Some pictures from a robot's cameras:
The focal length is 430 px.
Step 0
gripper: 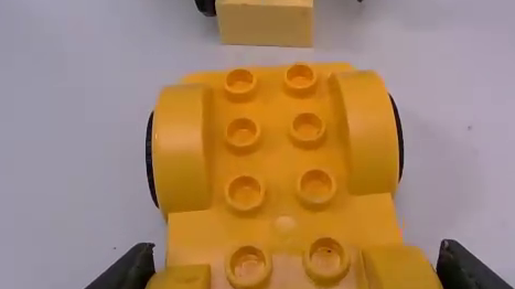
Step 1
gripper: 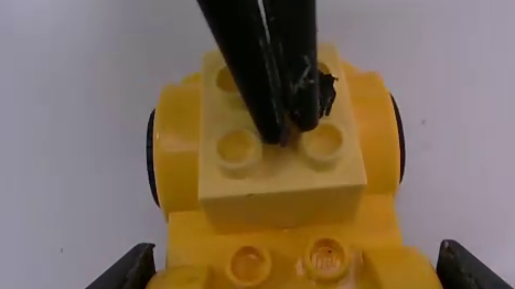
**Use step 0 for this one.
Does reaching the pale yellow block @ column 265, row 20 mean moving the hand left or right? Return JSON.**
{"value": "left"}

